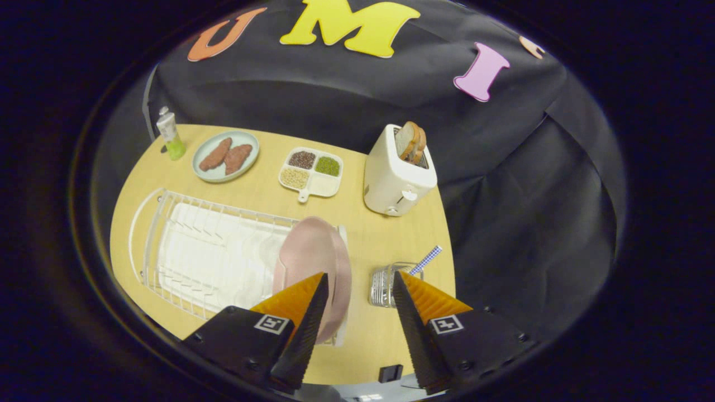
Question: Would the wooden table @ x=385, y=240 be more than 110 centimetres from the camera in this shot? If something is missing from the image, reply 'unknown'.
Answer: Nope

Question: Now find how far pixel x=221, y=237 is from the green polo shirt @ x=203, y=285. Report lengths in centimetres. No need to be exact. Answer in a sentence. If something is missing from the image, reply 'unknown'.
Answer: unknown

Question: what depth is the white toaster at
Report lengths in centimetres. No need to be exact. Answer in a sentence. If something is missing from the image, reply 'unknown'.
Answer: The depth of the white toaster is 37 centimetres.

